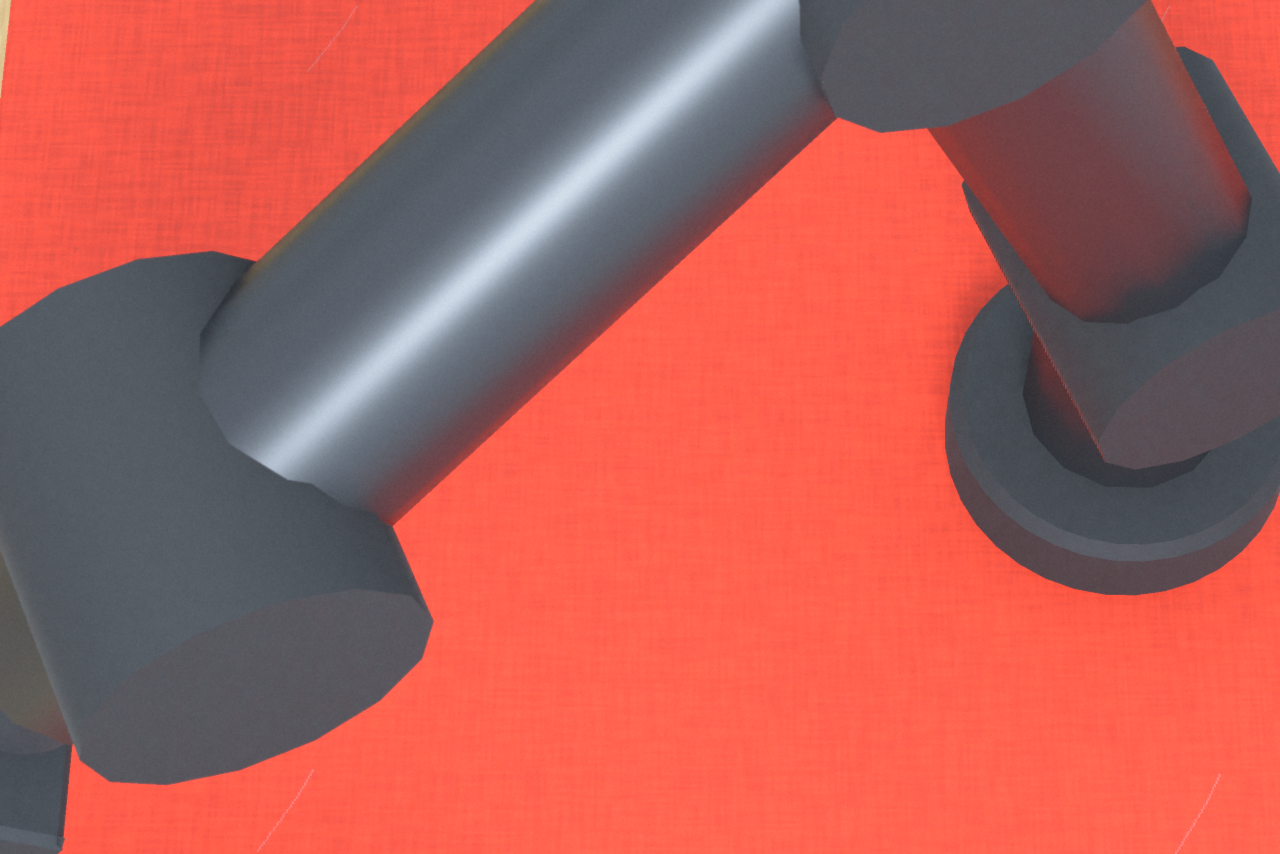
Please compare the surface at (588,272) and the surface at (1085,597) and say which is nearer to the camera. Answer: The surface at (588,272) is the nearer one.
From the camera, how far is the surface at (365,31)? Answer: The surface at (365,31) sits about 1.190 m away.
If you stretched a string from the surface at (383,525) straight to the surface at (1205,435), how long would it be? Answer: About 0.329 m.
what is distance between the surface at (365,31) and the surface at (588,272) Answer: It comes to 0.462 m.
Estimate the distance that separates the surface at (317,753) and the surface at (1085,597). Answer: ~0.249 m
